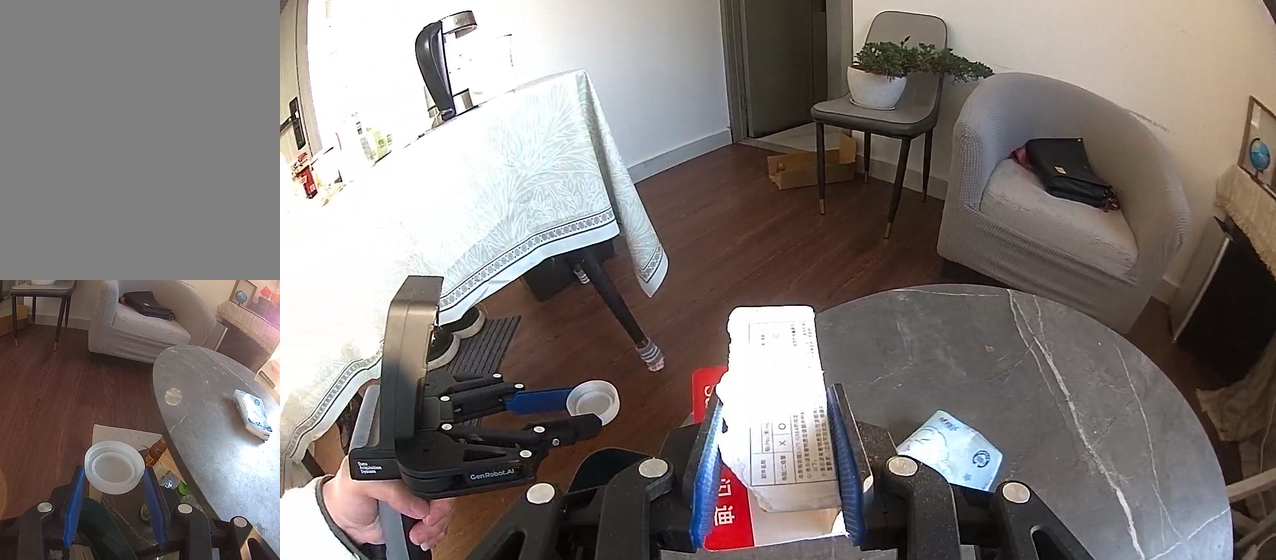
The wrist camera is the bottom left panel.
[INFO] dist the round grey table near (240,481) to the white plastic lid near (114,467): 12.8 centimeters
[INFO] width (the white plastic lid near (114,467)): 4.0 centimeters
[INFO] larger camera distance the round grey table near (240,481) or the white plastic lid near (114,467): the round grey table
